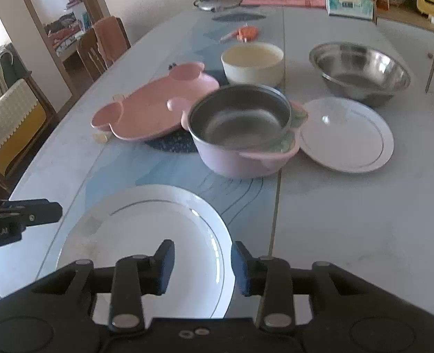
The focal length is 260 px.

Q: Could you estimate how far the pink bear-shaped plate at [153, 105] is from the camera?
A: Judging by eye, the pink bear-shaped plate at [153, 105] is 45.1cm from the camera.
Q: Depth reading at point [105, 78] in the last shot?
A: The distance between the lens and point [105, 78] in the last shot is 61.0cm.
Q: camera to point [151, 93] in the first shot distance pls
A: The estimated depth of point [151, 93] in the first shot from the camera is 46.0cm.
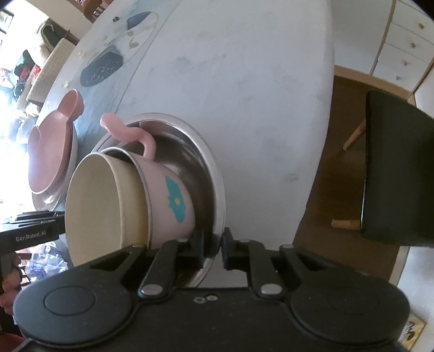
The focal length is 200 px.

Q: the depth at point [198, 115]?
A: The depth of point [198, 115] is 23.1cm.
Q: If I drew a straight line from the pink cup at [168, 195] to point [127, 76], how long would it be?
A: The distance of the pink cup at [168, 195] from point [127, 76] is about 29.3cm.
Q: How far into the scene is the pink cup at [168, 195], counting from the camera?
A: Measured from the camera, the pink cup at [168, 195] is 13.1cm away.
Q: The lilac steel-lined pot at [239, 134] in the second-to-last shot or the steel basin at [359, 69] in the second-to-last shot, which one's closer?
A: Comparing the steel basin at [359, 69] in the second-to-last shot and the lilac steel-lined pot at [239, 134] in the second-to-last shot, the smaller distance from the camera belongs to the lilac steel-lined pot.
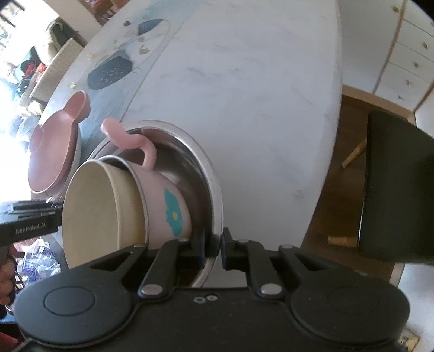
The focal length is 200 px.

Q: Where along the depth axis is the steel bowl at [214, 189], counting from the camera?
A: Along the camera's viewing axis, the steel bowl at [214, 189] is 13.5cm out.
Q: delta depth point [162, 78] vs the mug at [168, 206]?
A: Seen from the camera, point [162, 78] lies further off than the mug at [168, 206] by about 16.0cm.
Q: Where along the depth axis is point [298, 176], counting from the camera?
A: Point [298, 176] is at a depth of 18.9cm.
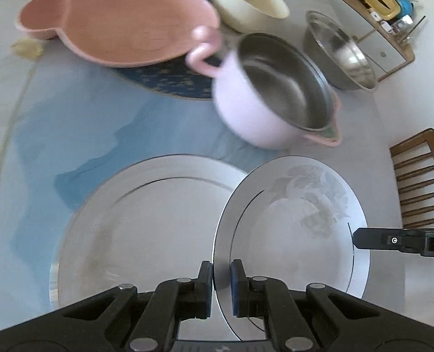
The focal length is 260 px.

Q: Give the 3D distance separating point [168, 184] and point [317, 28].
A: The actual distance between point [168, 184] and point [317, 28] is close to 43.6cm.
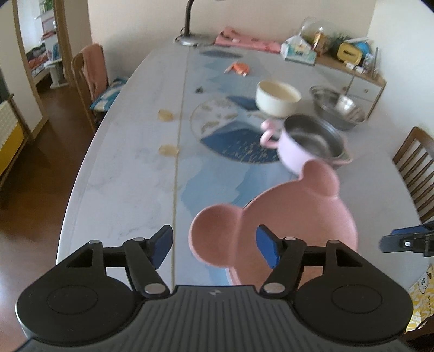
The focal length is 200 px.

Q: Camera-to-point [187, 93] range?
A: Point [187, 93] appears at a camera distance of 51.3cm.
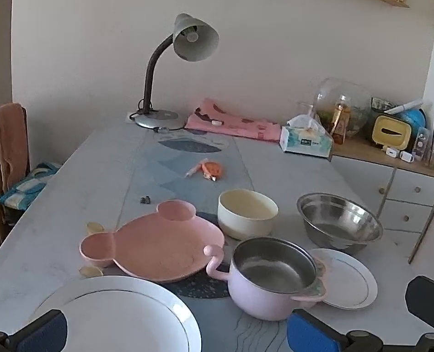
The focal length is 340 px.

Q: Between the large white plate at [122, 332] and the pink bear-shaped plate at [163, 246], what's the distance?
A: Going straight from the large white plate at [122, 332] to the pink bear-shaped plate at [163, 246] covers 19.9cm.
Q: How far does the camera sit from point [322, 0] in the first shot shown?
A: The estimated depth of point [322, 0] in the first shot shown from the camera is 77.3cm.
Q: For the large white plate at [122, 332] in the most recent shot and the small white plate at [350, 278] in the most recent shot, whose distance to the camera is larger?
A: Looking at the large white plate at [122, 332] in the most recent shot and the small white plate at [350, 278] in the most recent shot, the one further back is the small white plate.
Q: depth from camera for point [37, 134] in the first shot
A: Along the camera's viewing axis, point [37, 134] in the first shot is 169.4cm out.
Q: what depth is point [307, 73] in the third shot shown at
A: Judging by eye, point [307, 73] in the third shot shown is 21.3cm from the camera.
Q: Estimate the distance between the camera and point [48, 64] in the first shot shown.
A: In camera coordinates, point [48, 64] in the first shot shown has a depth of 177.3cm.
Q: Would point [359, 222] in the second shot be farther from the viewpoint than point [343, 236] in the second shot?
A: no
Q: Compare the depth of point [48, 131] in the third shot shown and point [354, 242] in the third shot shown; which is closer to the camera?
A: Measured from the camera, the closer of point [48, 131] in the third shot shown and point [354, 242] in the third shot shown is point [48, 131] in the third shot shown.
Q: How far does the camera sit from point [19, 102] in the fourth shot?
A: Relative to the camera, point [19, 102] in the fourth shot sits at a depth of 18.5cm.
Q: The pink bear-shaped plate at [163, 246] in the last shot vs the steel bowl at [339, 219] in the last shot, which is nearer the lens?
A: Depth-wise, of the pink bear-shaped plate at [163, 246] in the last shot and the steel bowl at [339, 219] in the last shot, the nearer is the pink bear-shaped plate.
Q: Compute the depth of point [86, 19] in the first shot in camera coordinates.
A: Judging by eye, point [86, 19] in the first shot is 242.5cm from the camera.
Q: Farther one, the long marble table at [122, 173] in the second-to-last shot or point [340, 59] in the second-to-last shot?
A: Of the long marble table at [122, 173] in the second-to-last shot and point [340, 59] in the second-to-last shot, the one farther from the camera is point [340, 59] in the second-to-last shot.
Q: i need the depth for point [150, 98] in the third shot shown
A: The distance from the camera to point [150, 98] in the third shot shown is 28.4cm.
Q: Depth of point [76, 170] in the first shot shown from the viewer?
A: The z-distance from the camera to point [76, 170] in the first shot shown is 38.8cm.
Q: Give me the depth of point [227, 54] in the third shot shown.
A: Point [227, 54] in the third shot shown sits 26.1cm from the camera.
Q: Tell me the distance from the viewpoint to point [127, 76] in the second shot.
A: The distance between the lens and point [127, 76] in the second shot is 30.1cm.
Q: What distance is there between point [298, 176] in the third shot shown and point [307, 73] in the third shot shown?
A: A straight line from point [298, 176] in the third shot shown to point [307, 73] in the third shot shown would be 14.2cm long.
